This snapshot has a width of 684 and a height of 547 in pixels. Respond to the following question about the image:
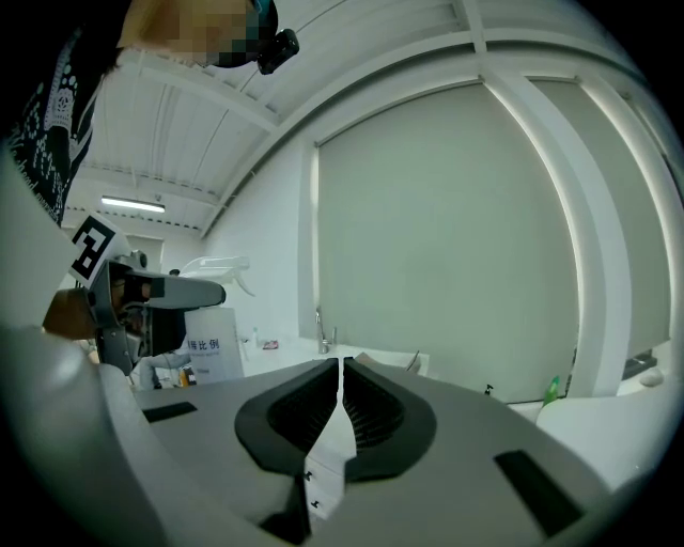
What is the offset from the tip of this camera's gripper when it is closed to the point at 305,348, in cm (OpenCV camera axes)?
(-21.8, 39.4, 80.1)

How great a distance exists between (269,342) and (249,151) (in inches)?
86.50

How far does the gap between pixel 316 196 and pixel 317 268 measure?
2.046 feet

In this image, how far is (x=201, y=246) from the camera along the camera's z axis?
3.329 m

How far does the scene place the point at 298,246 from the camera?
3.622ft

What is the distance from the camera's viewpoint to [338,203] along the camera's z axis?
114.6 cm

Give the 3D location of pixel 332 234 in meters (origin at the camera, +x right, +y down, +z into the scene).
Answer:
(-0.070, -0.292, 1.152)

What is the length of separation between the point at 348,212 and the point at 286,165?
86.2 centimetres

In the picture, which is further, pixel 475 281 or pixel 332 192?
pixel 332 192

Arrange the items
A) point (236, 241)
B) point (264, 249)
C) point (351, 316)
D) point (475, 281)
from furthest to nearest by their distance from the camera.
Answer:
1. point (236, 241)
2. point (264, 249)
3. point (351, 316)
4. point (475, 281)

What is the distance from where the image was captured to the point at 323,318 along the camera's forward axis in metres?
1.144

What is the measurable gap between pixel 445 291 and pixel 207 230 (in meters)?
4.438

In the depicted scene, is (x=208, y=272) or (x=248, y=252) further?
(x=248, y=252)

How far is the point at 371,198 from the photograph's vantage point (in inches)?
39.11

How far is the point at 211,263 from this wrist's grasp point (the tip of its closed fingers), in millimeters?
180

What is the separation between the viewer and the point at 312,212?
124.2 centimetres

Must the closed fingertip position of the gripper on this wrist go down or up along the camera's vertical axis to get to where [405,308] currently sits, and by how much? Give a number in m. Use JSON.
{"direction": "down", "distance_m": 0.129}

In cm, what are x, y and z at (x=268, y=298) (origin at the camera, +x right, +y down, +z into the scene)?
(-60.4, 19.7, 124.9)

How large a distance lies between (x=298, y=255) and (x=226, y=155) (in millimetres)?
1900

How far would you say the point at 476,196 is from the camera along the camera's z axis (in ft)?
2.108

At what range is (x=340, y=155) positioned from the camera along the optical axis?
1.178 metres

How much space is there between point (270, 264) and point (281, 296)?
308 millimetres

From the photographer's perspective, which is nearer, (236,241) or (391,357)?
(391,357)

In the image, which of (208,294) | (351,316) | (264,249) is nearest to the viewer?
(208,294)

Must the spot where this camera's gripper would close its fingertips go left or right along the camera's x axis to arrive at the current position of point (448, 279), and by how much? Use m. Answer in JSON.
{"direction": "right", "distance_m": 0.532}

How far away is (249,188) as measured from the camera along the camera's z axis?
179.3 centimetres

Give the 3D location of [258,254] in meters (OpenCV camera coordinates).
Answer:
(-0.795, -0.187, 1.416)
